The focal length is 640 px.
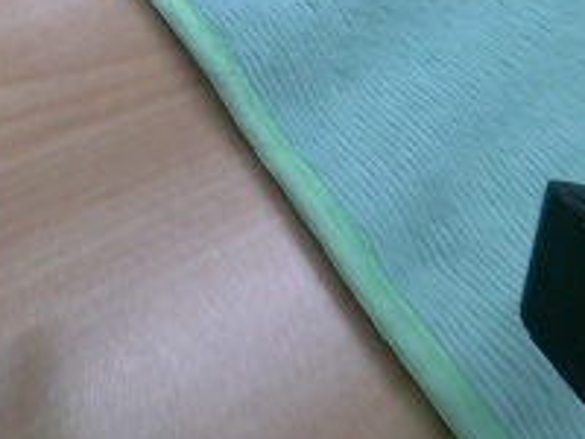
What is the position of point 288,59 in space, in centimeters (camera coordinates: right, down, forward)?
(-0.1, -3.8, 15.3)

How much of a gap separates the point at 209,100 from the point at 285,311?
5.3 cm

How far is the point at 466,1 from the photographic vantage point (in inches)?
6.72

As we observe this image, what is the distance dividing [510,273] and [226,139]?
6.5cm

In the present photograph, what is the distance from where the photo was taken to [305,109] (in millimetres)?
147

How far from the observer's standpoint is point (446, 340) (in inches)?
4.95

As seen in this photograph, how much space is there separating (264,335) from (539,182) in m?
0.071

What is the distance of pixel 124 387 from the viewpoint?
11.2cm

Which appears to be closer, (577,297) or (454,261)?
(577,297)

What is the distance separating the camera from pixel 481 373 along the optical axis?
12.4 centimetres

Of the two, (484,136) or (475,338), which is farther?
(484,136)

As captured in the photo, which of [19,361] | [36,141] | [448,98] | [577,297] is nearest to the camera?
[577,297]

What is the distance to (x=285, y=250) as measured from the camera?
13.0 cm

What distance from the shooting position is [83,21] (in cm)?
15.1

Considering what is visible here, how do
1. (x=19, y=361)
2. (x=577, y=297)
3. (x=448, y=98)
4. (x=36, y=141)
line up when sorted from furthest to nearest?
(x=448, y=98) > (x=36, y=141) > (x=19, y=361) > (x=577, y=297)

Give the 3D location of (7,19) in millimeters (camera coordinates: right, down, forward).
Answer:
(-70, -49, 149)

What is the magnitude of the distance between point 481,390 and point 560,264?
38mm

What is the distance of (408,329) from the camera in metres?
0.126

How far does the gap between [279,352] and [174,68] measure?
7.1cm

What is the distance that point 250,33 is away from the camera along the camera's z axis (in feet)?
0.511

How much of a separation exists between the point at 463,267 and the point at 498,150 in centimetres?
3.2

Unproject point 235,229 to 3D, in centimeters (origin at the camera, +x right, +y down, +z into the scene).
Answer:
(-1.2, 0.2, 13.0)
